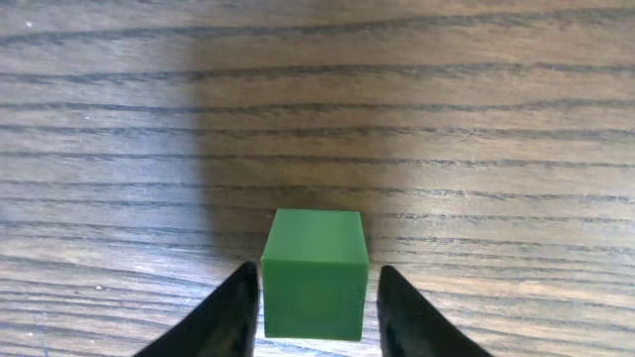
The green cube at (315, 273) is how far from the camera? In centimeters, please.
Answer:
8.0 cm
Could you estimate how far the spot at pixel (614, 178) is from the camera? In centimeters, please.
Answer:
10.2 cm
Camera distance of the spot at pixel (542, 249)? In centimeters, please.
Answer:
11.1 cm
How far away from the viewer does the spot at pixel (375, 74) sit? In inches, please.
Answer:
3.7 in
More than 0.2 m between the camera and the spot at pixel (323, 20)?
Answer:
Nope
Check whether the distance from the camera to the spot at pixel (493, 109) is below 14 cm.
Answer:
Yep
